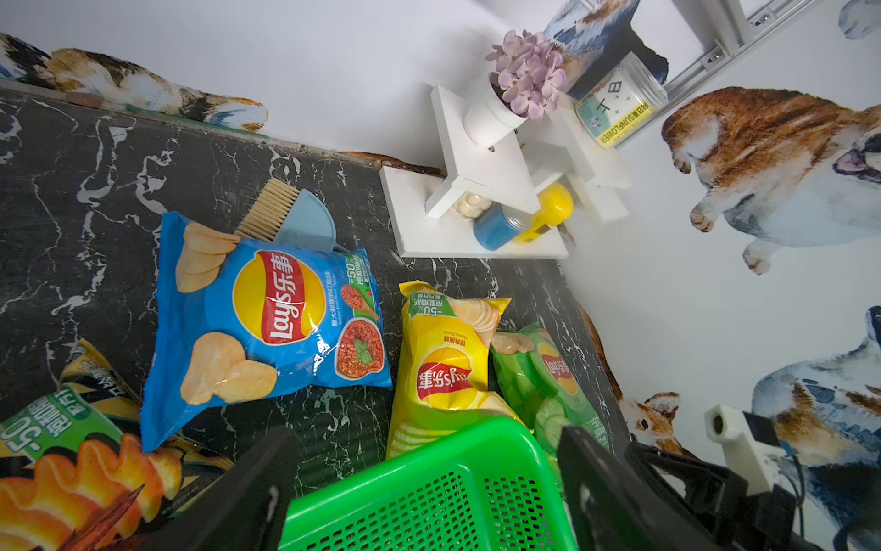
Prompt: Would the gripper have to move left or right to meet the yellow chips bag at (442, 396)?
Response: right

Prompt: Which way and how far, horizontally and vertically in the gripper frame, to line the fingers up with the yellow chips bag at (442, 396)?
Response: right 0.012 meters / down 0.175 meters

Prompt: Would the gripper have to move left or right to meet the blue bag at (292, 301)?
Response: left

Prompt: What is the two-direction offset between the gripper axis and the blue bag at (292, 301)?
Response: left 0.121 meters / down 0.057 meters

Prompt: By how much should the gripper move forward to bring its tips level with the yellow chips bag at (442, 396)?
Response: approx. 0.174 meters

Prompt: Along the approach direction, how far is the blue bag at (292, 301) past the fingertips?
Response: approx. 0.167 meters

